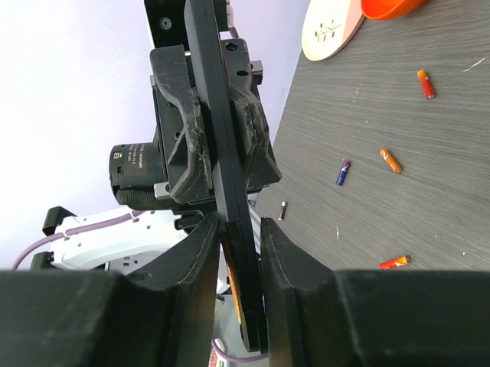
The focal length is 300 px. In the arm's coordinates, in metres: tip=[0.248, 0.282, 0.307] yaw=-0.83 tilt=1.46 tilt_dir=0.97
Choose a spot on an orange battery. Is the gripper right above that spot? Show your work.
Orange battery: at (387, 156)
Going straight down, the gripper lands: right of the picture
Error right in the picture ≈ -0.115 m
Error up in the picture ≈ 0.168 m
Picture right, in the arm's axes = (cos(yaw), sin(yaw)) = (cos(-0.83), sin(-0.83)) = (0.675, -0.738)
Picture up, in the arm's axes = (-sin(yaw), cos(yaw)) = (0.738, 0.675)
Move = error right * picture right + error up * picture up = -0.115 * (0.675, -0.738) + 0.168 * (0.738, 0.675) = (0.046, 0.198) m
Target = tip + move = (0.248, 0.282) + (0.046, 0.198) = (0.294, 0.480) m
Distance to move = sqrt(0.046^2 + 0.198^2) = 0.203 m
Lined up (within 0.02 m)? 0.203 >= 0.02, so no
